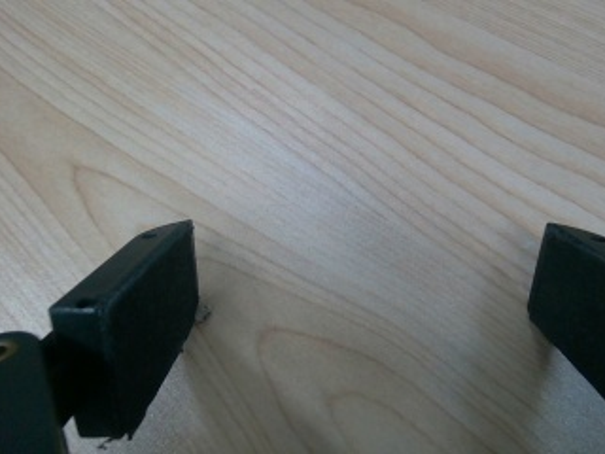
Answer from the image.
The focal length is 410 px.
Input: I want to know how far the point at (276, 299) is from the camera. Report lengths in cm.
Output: Looks like 10.2 centimetres.
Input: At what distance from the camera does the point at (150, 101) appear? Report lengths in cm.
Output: About 13.5 centimetres.
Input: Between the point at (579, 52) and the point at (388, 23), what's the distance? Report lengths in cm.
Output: Roughly 6.7 centimetres in a straight line.
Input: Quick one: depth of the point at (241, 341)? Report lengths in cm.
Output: Close to 9.8 centimetres.
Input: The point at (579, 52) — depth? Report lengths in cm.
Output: 13.6 centimetres, roughly.
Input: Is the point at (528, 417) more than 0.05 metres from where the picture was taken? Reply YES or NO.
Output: YES
